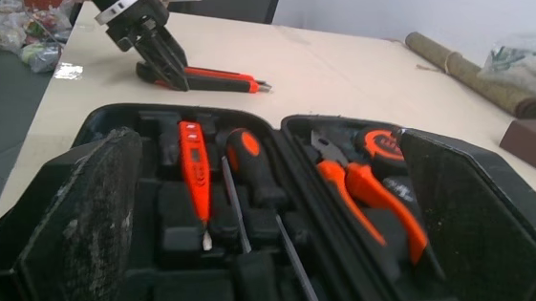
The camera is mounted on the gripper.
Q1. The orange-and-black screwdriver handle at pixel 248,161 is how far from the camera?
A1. It's 26 cm away.

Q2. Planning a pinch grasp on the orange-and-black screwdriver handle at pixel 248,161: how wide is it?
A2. Maybe 2 cm.

